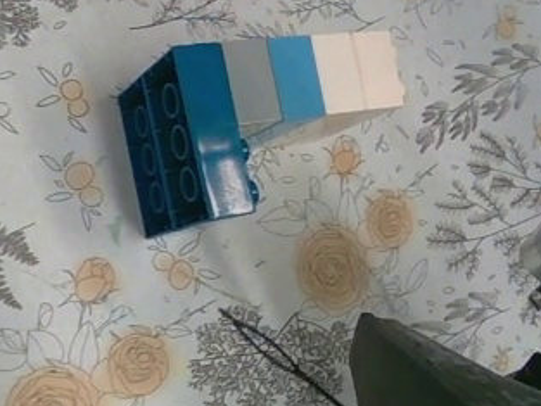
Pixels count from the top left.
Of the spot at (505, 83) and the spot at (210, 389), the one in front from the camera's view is the spot at (210, 389).
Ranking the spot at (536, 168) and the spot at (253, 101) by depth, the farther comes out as the spot at (536, 168).
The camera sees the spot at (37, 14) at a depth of 30.6 centimeters.
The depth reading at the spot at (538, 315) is 41.9 centimeters.
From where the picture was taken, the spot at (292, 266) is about 34.9 centimeters away.
